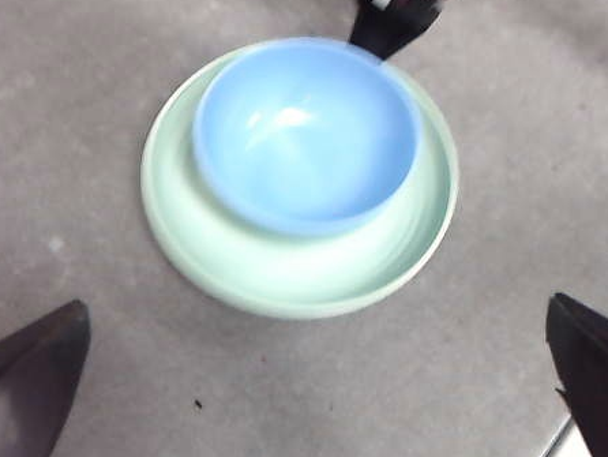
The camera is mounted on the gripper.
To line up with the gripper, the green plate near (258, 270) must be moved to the right in this image.
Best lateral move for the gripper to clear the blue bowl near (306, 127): right.
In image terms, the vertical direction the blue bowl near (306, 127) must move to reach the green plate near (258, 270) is down.
